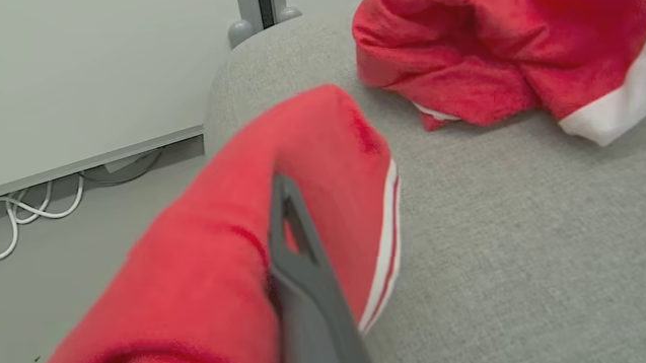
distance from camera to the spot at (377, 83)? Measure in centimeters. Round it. I'd say 31 cm.
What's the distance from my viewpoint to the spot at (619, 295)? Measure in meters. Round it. Its depth is about 0.22 m.
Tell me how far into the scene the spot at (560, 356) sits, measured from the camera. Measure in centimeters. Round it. Looks like 21 cm.
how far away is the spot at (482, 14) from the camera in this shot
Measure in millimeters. It's roughly 260 mm from the lens.
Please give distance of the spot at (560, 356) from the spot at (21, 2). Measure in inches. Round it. roughly 28 in
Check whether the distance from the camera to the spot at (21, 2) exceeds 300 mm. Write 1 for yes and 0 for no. 1
